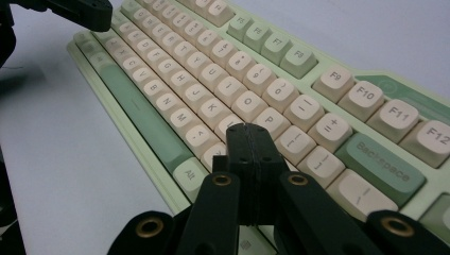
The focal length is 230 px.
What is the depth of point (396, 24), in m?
0.20
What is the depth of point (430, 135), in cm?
11.0
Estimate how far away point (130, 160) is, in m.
0.18
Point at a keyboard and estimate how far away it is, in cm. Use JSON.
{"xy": [192, 69], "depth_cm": 17.3}
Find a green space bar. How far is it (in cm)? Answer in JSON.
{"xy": [169, 148], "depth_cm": 14.4}
